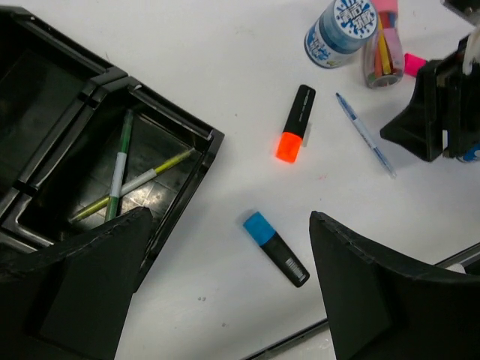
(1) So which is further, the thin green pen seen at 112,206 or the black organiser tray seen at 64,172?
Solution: thin green pen
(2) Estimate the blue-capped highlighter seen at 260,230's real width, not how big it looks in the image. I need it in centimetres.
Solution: 2.5
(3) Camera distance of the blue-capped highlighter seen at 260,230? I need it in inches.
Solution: 13.6
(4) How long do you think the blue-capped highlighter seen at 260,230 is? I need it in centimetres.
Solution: 10.6
